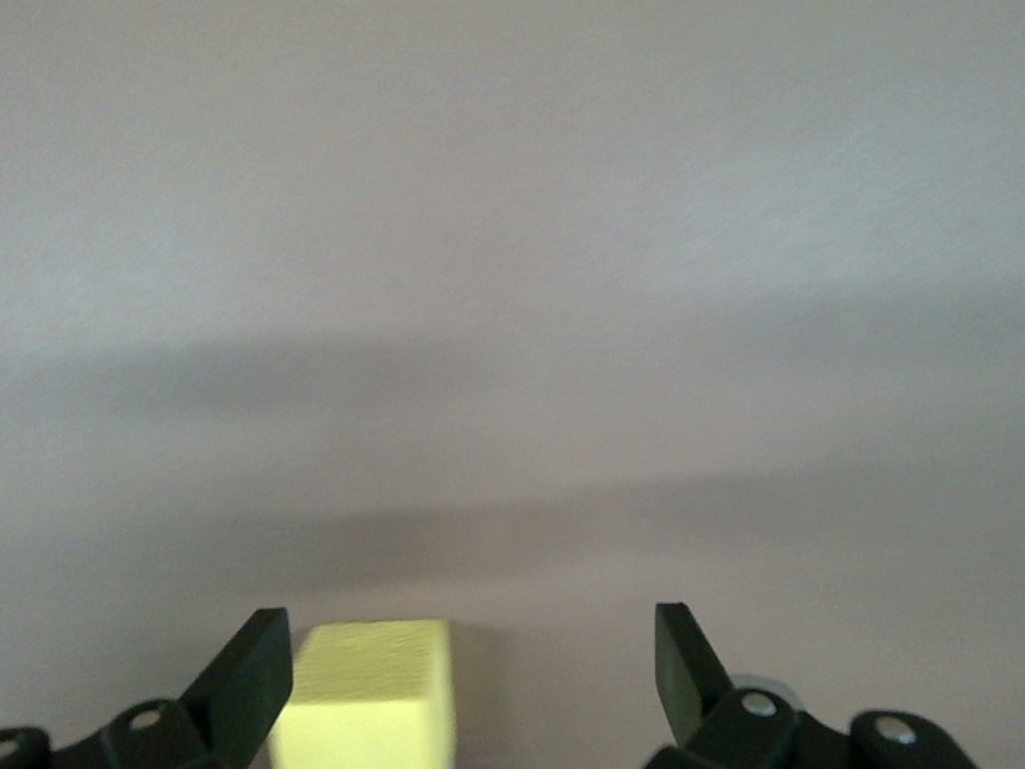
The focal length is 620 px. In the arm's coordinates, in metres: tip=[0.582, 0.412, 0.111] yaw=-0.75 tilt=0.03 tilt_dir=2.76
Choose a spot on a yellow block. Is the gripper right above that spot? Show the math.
Yellow block: at (365, 692)
Going straight down, the gripper lands at: (496, 489)
Gap right in the picture ≈ -0.047 m
Gap up in the picture ≈ -0.064 m
Picture right, in the arm's axes = (cos(yaw), sin(yaw)) = (cos(-0.75), sin(-0.75)) = (0.732, -0.682)
Picture up, in the arm's axes = (-sin(yaw), cos(yaw)) = (0.682, 0.732)
Move = gap right * picture right + gap up * picture up = -0.047 * (0.732, -0.682) + (-0.064) * (0.682, 0.732) = (-0.078, -0.015) m
Target = tip + move = (0.582, 0.412) + (-0.078, -0.015) = (0.504, 0.397) m
Length of the move = sqrt((-0.078)^2 + (-0.015)^2) = 0.079 m
Lined up (within 0.02 m)? 0.079 >= 0.02, so no
